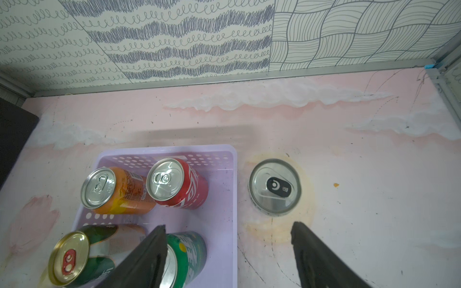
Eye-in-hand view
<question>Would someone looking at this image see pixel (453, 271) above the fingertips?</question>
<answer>No.</answer>
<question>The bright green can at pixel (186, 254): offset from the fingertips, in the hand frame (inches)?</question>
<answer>The gripper-frame move from the fingertips to the bright green can at pixel (186, 254) is 2.1 inches left, 4.6 inches down and 2.2 inches forward.</answer>
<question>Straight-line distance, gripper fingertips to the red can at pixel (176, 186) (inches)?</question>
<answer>The separation between the fingertips and the red can at pixel (176, 186) measures 5.5 inches.</answer>
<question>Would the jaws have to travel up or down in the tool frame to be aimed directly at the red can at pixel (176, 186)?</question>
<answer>To aim directly at the red can at pixel (176, 186), the end effector must shift, in its own frame, down.</answer>
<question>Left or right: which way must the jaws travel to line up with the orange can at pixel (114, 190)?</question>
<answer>For alignment with the orange can at pixel (114, 190), the direction of travel is left.</answer>
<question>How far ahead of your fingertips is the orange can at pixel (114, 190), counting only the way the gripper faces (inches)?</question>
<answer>Depth-wise, along the approach, the orange can at pixel (114, 190) lies in front of the fingers by 4.3 inches.</answer>
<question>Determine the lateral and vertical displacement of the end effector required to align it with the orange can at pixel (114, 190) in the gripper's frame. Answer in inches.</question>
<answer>The alignment correction needed for the orange can at pixel (114, 190) in the gripper's frame is 6.4 inches left and 2.8 inches down.</answer>
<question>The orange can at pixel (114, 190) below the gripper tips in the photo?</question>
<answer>No.</answer>
